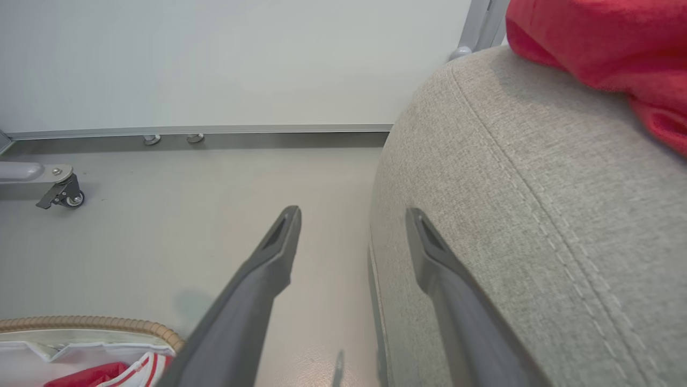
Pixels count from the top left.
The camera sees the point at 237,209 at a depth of 51.0 centimetres.
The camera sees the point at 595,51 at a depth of 11.7 centimetres.
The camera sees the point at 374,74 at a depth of 48.4 centimetres.
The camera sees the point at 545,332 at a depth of 9.6 centimetres.
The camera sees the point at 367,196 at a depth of 53.6 centimetres.
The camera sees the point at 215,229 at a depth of 48.2 centimetres.
